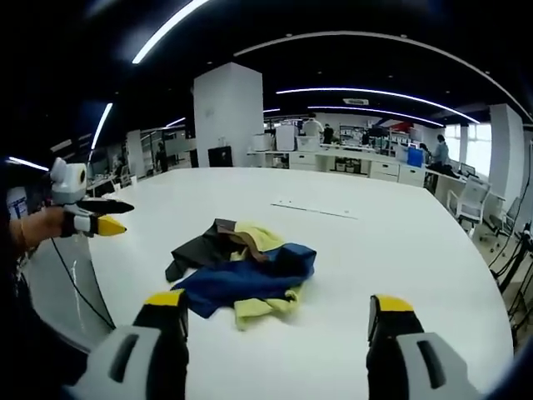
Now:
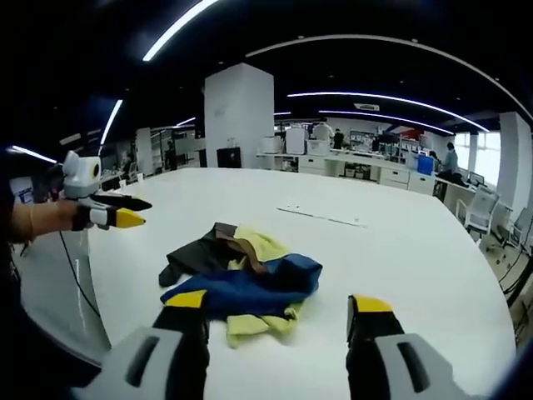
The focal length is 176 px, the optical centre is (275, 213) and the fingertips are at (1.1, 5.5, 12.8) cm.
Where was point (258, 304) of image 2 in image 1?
[261, 289]
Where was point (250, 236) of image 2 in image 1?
[249, 229]
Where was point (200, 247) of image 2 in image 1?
[203, 243]
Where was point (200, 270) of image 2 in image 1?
[204, 263]
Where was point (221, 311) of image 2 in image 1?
[227, 298]
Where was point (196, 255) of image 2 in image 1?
[199, 250]
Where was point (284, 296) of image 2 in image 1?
[283, 280]
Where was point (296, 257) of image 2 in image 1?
[293, 246]
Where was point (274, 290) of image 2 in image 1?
[275, 276]
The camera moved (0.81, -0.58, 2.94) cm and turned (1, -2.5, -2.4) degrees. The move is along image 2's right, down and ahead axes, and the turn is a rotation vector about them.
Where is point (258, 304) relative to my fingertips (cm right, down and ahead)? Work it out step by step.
Match in image 1: (261, 289)
Lens distortion: too large to triangulate
Estimated depth ≈ 21.0 cm
Right of the camera ≈ -2.2 cm
Down from the camera ≈ 12.1 cm
Offset = (right, down, depth) - fingertips = (-2.2, 12.1, 21.0) - (1.1, 5.5, 12.8) = (-3.3, 6.6, 8.2) cm
Would the fingertips close on that exact spot? no
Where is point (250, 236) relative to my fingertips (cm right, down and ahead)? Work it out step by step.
Match in image 1: (249, 229)
Lens distortion: small
With the camera's turn undone = (249, 229) rotated by (-1, 2.5, 2.4) degrees = (256, 231)
Parallax in x = 256 - 250 = 6 px, too small to triangulate
Estimated depth ≈ 31.0 cm
Right of the camera = (x - centre x) * depth / focal length = (250 - 275) * 31.0 / 176 = -4.4 cm
Down from the camera = (y - centre y) * depth / focal length = (236 - 213) * 31.0 / 176 = 4.1 cm
Offset = (right, down, depth) - fingertips = (-4.4, 4.1, 31.0) - (1.1, 5.5, 12.8) = (-5.5, -1.4, 18.2) cm
Would the fingertips close on that exact spot? no
